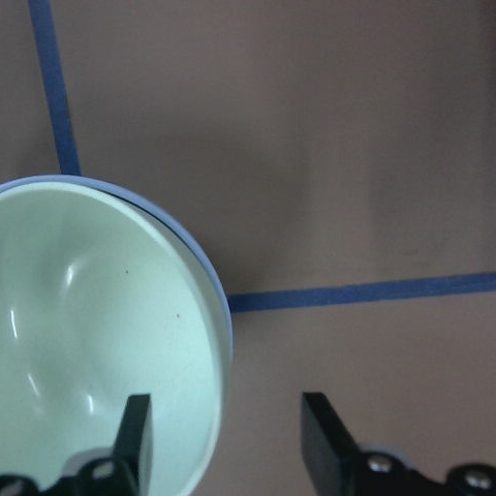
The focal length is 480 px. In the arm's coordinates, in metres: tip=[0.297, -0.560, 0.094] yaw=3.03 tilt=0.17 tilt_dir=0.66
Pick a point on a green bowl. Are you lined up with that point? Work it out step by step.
Green bowl: pixel (71, 305)
Going straight down, the gripper lands at: (231, 365)
Offset right in the image ≈ -0.079 m
Offset up in the image ≈ 0.016 m
Image right, in the arm's axes = (cos(yaw), sin(yaw)) = (cos(3.03), sin(3.03)) = (-0.994, 0.111)
Image up, in the arm's axes = (-sin(yaw), cos(yaw)) = (-0.111, -0.994)
Move = offset right × image right + offset up × image up = -0.079 × (-0.994, 0.111) + 0.016 × (-0.111, -0.994) = (0.077, -0.025) m
Target = tip + move = (0.297, -0.560) + (0.077, -0.025) = (0.374, -0.585) m
Length of the move = √(0.077² + (-0.025)²) = 0.081 m
Lined up (within 0.02 m)? 0.081 ≥ 0.02, so no
